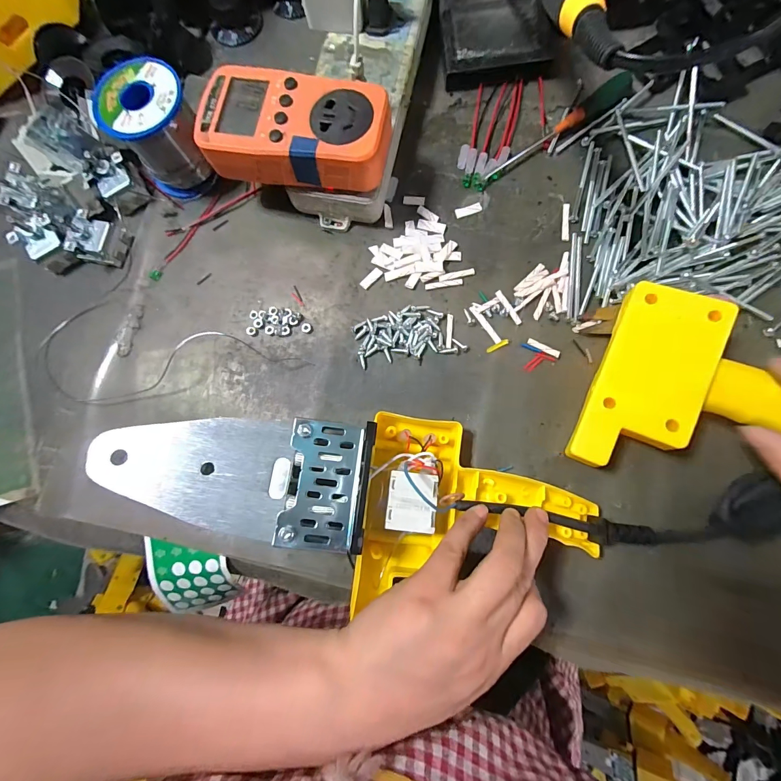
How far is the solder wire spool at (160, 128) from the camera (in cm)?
28.8
